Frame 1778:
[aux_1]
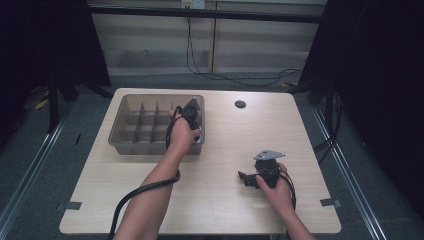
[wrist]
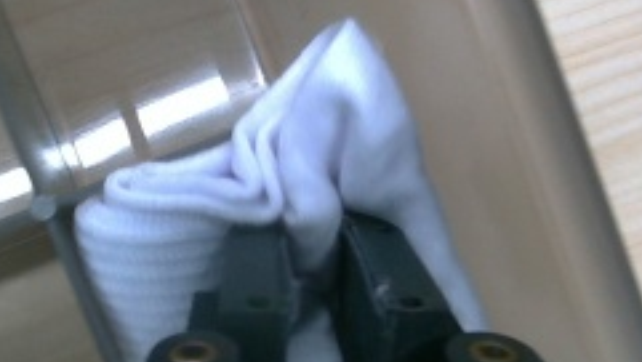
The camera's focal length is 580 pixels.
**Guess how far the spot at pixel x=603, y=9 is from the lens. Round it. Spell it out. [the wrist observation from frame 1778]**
eighteen centimetres

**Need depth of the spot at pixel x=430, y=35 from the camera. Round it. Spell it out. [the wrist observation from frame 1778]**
nine centimetres

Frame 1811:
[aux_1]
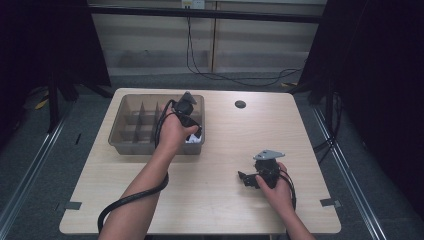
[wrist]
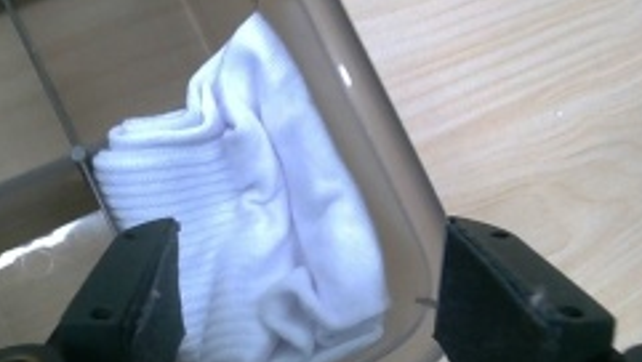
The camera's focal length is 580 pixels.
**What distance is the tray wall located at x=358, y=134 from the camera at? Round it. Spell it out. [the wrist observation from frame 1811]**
fourteen centimetres

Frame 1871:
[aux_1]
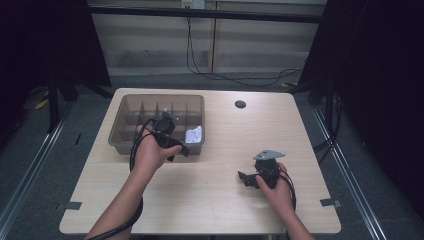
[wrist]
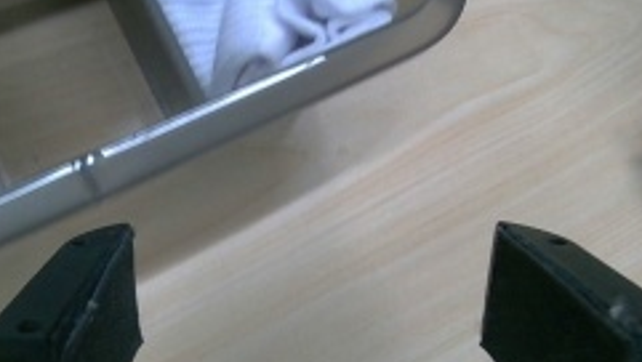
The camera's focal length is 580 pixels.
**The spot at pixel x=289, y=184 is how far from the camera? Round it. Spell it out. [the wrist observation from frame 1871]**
twenty-one centimetres

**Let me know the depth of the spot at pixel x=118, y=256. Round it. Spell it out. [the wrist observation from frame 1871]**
nine centimetres

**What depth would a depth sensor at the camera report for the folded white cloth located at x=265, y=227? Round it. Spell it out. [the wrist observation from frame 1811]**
fifteen centimetres

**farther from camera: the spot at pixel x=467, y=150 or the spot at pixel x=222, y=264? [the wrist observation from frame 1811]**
the spot at pixel x=467, y=150

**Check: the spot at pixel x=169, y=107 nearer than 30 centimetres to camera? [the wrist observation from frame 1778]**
yes

